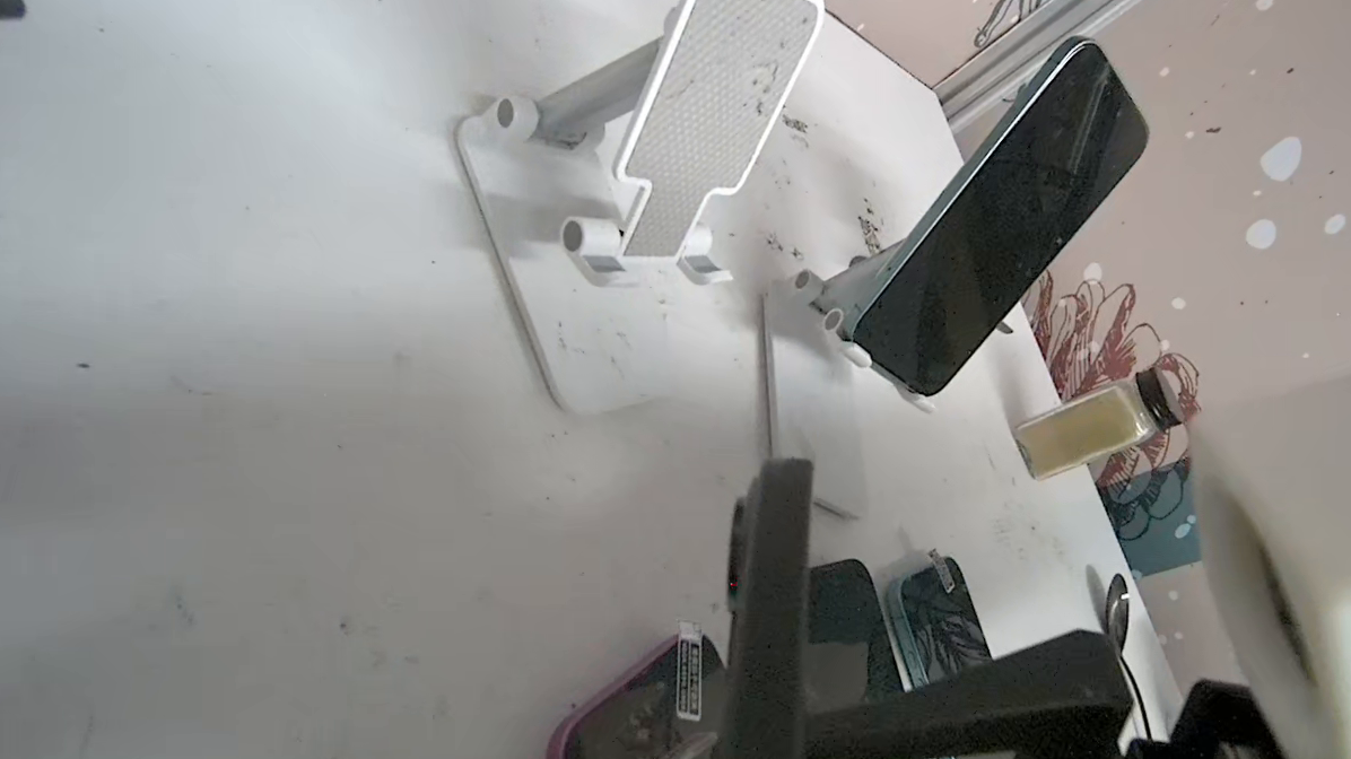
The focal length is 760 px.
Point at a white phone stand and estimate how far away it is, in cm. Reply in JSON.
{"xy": [604, 244], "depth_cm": 24.8}
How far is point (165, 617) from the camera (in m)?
0.160
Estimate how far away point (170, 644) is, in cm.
16.0
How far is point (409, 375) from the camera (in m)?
0.225
